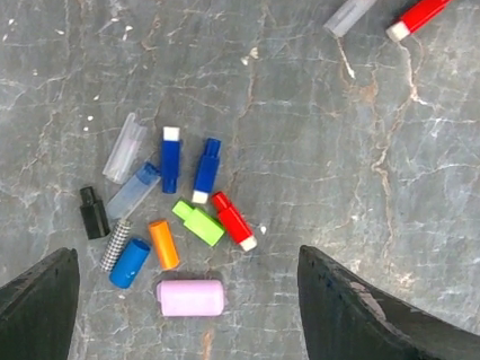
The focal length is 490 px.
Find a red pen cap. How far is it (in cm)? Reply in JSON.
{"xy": [229, 217], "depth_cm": 30.4}
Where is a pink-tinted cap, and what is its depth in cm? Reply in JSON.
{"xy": [189, 297], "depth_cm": 31.1}
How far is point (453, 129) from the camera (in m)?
0.295
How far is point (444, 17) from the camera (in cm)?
28.4
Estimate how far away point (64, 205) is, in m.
0.324
